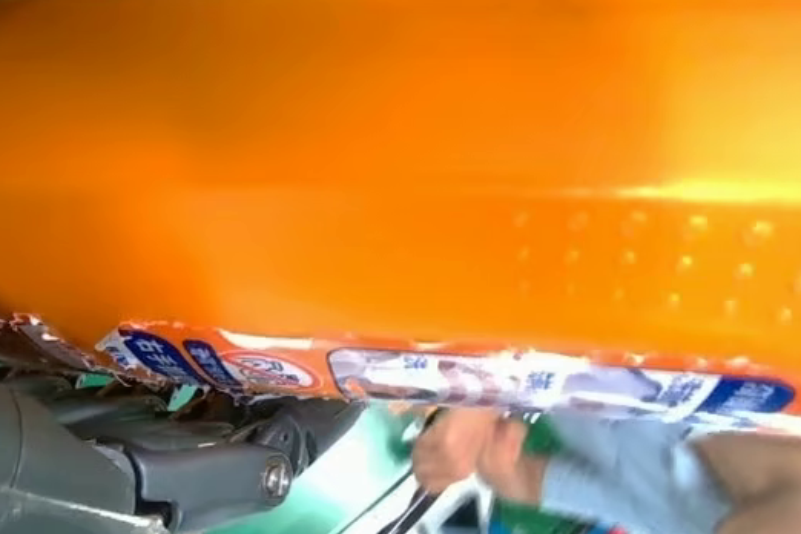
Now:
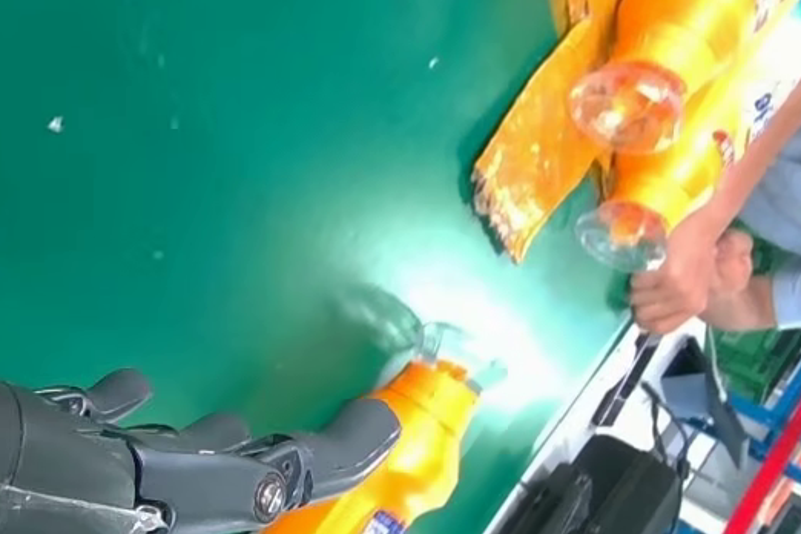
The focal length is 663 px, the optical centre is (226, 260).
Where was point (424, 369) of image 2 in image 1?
hidden
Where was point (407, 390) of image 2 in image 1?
hidden
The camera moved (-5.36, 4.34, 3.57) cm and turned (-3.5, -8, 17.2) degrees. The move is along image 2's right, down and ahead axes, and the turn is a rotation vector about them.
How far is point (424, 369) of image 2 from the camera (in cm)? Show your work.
Same point in image 1: hidden, so can't triangulate
Estimated depth ≈ 39.2 cm
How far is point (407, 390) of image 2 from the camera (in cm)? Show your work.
Same point in image 1: hidden, so can't triangulate
Estimated depth ≈ 38.4 cm
